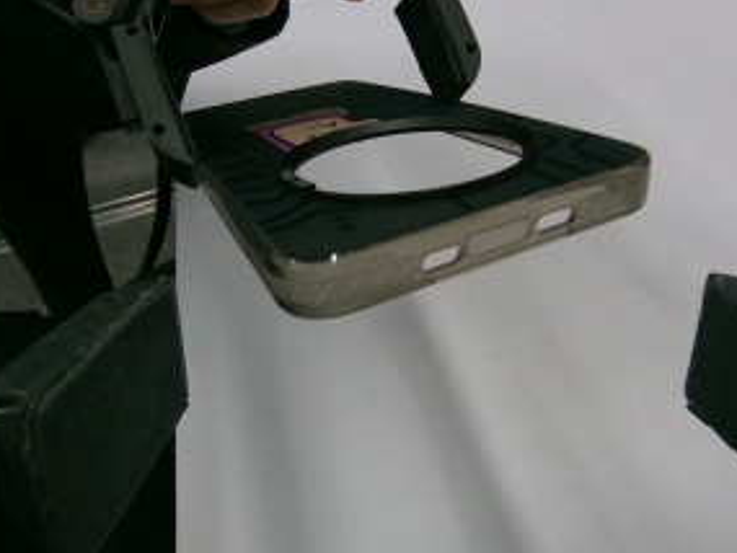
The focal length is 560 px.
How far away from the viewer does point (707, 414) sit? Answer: 9 cm, roughly.
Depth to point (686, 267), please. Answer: Somewhere near 24 cm.
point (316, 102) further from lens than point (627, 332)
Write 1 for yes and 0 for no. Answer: 0
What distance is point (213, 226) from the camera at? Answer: Maybe 31 cm.
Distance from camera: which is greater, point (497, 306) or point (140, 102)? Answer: Point (497, 306) is the farther one.
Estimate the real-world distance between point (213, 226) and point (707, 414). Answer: 27 cm or so.
